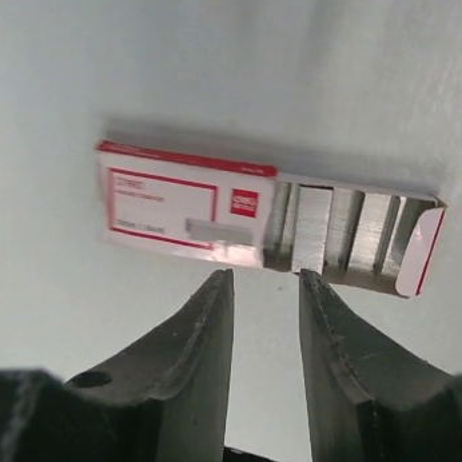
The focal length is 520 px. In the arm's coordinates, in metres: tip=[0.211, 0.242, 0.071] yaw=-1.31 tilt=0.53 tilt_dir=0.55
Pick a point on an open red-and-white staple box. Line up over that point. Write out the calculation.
Open red-and-white staple box: at (186, 204)
Spot straight below the gripper: (288, 218)
Offset right in the image ≈ -0.038 m
Offset up in the image ≈ 0.005 m
Image right, in the arm's axes = (cos(yaw), sin(yaw)) = (cos(-1.31), sin(-1.31)) = (0.258, -0.966)
Image up, in the arm's axes = (-sin(yaw), cos(yaw)) = (0.966, 0.258)
Move = offset right · image right + offset up · image up = -0.038 · (0.258, -0.966) + 0.005 · (0.966, 0.258) = (-0.005, 0.038) m
New position = tip + move = (0.211, 0.242) + (-0.005, 0.038) = (0.206, 0.280) m
Distance to move = √((-0.005)² + 0.038²) = 0.038 m
Lined up before moving (within 0.02 m)? 0.038 ≥ 0.02, so no
